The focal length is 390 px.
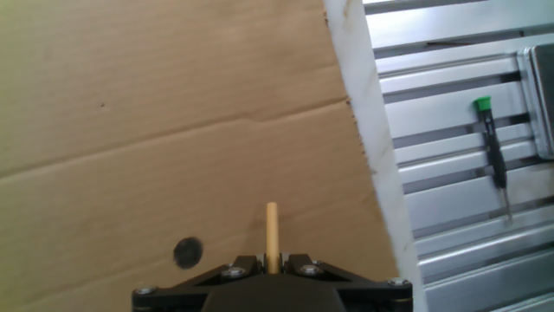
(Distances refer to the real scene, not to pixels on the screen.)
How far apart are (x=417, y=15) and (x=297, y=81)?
13.2cm

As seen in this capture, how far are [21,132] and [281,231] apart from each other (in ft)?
0.656

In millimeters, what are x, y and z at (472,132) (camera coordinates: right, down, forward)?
(174, -18, 354)

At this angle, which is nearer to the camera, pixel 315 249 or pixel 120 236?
pixel 120 236

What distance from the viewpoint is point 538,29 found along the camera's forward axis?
37.6 cm

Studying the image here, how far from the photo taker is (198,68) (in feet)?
0.984

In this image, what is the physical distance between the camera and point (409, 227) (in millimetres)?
332

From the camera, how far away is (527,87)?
0.359 metres

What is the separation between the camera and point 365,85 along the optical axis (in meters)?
0.333

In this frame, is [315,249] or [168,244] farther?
[315,249]

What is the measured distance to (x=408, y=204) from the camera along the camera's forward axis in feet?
1.103

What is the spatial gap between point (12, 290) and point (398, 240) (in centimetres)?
29.0

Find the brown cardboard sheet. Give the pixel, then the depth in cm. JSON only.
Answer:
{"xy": [130, 130], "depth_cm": 28.8}

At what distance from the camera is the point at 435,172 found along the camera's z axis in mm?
344

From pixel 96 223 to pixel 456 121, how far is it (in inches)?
12.10

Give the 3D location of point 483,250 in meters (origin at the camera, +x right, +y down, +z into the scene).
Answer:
(0.180, 0.086, 0.347)

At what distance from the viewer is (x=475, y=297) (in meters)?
0.342

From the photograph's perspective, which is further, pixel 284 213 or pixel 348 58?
pixel 348 58

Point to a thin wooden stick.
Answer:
(272,236)
